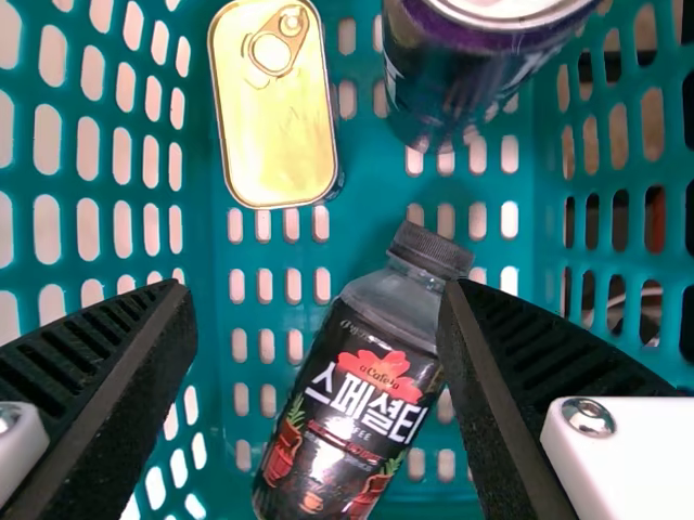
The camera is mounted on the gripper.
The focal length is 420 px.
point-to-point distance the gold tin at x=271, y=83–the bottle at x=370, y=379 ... 15 cm
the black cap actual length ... 4 cm
